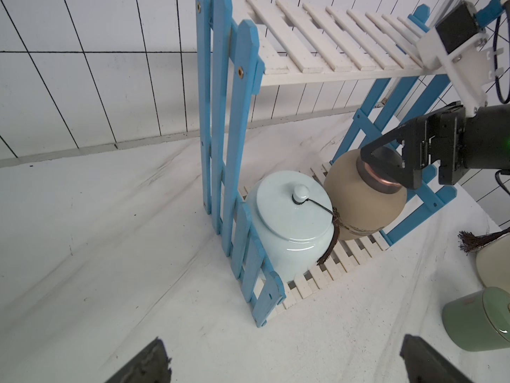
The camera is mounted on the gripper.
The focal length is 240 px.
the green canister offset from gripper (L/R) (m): 0.305 to the right
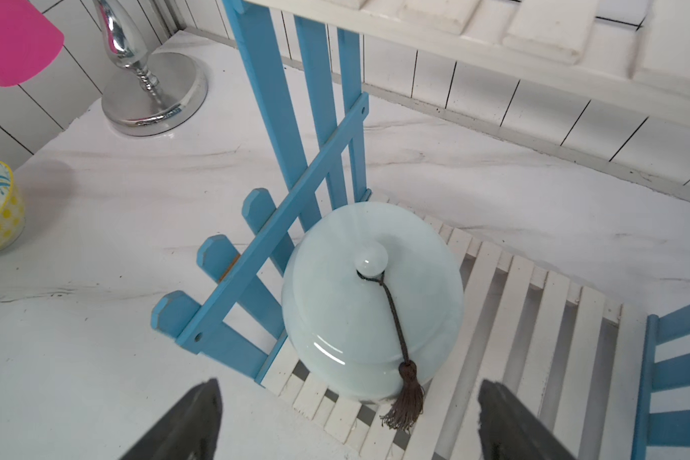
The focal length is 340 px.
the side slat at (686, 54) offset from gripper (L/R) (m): 0.082 to the right
